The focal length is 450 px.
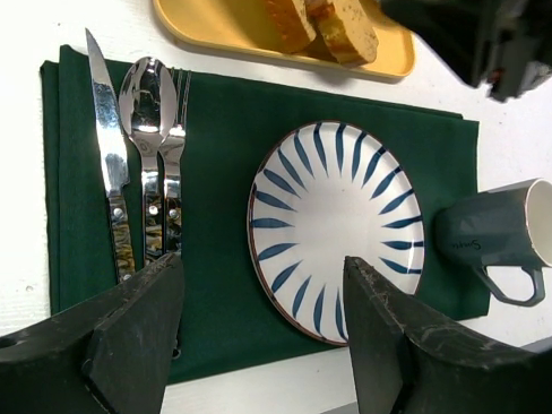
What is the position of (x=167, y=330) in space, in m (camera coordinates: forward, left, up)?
(0.127, 0.031, -0.036)

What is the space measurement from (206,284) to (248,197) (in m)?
0.079

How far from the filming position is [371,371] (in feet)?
0.333

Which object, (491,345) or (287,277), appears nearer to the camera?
(491,345)

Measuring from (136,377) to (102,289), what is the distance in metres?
0.214

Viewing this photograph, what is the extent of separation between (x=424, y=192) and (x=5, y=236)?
1.287 feet

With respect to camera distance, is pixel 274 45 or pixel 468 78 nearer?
pixel 468 78

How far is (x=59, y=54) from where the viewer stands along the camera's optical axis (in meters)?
0.297

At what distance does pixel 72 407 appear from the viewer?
2.76 inches

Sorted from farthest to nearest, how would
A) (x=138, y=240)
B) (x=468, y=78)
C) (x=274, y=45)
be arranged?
(x=274, y=45)
(x=138, y=240)
(x=468, y=78)

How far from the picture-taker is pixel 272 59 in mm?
420

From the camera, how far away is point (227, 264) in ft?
1.144

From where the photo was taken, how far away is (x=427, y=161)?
1.596ft

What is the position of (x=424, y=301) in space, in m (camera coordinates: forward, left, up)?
(0.458, -0.155, -0.098)

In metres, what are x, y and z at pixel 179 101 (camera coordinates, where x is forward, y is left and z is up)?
(0.336, 0.073, 0.080)

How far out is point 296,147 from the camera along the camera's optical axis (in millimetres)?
396

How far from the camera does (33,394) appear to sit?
5.9 centimetres

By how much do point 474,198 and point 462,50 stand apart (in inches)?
9.68

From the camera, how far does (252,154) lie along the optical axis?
14.72 inches

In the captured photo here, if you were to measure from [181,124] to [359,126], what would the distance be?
0.182m

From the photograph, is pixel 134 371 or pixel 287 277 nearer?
pixel 134 371

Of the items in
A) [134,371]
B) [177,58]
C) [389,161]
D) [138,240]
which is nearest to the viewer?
[134,371]

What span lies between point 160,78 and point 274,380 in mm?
254
